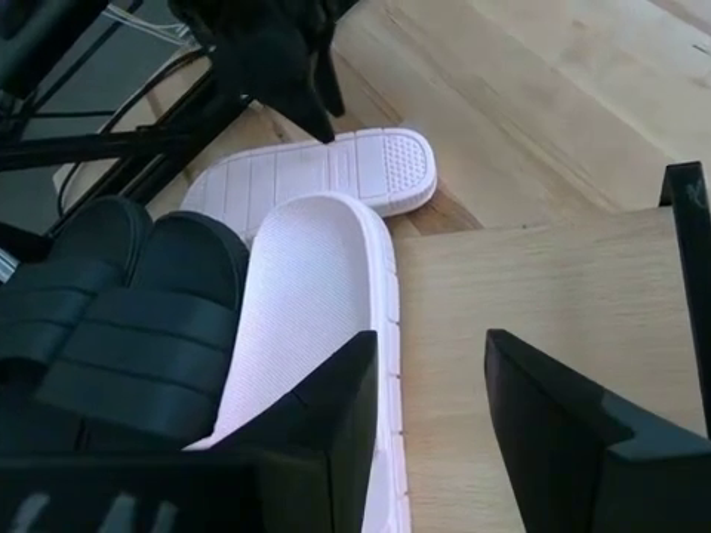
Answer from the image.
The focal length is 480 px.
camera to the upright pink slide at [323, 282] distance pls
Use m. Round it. About 0.23 meters
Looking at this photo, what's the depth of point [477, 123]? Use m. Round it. About 0.43 meters
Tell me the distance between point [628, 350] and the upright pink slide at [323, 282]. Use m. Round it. About 0.14 meters
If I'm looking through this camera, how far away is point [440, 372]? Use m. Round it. About 0.22 meters
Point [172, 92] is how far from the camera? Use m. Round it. About 0.65 meters
